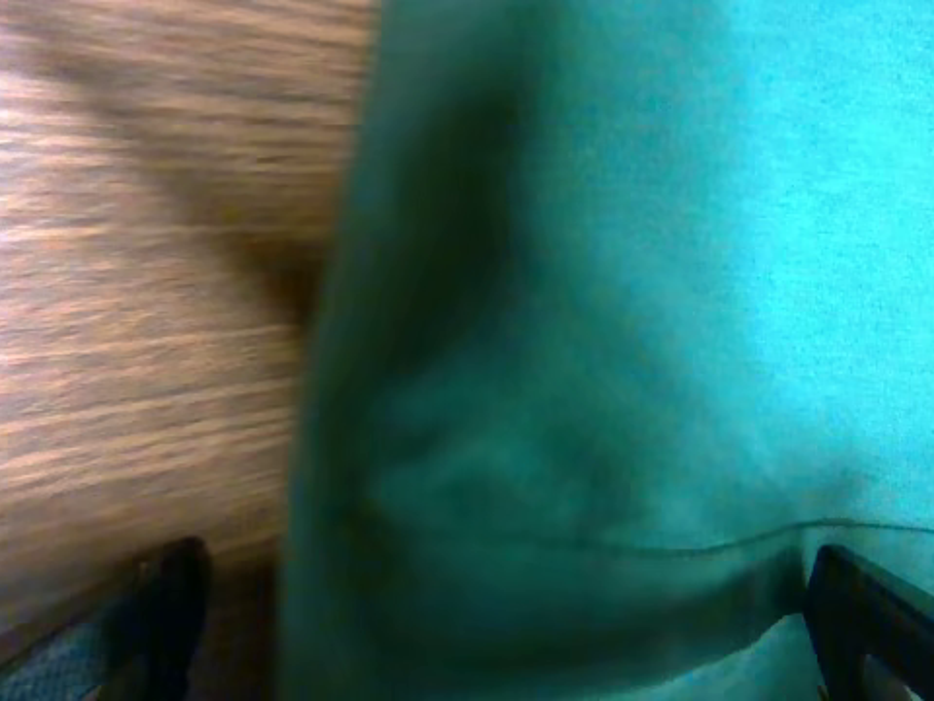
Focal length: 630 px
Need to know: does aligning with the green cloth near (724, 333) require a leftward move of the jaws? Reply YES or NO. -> NO
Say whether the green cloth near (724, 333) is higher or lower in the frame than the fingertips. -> In the frame, the green cloth near (724, 333) appears higher than the fingertips.
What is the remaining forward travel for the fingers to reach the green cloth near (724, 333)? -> The forward offset of the green cloth near (724, 333) from the gripper's fingertips along the gripper's axis is 5.1 centimeters.
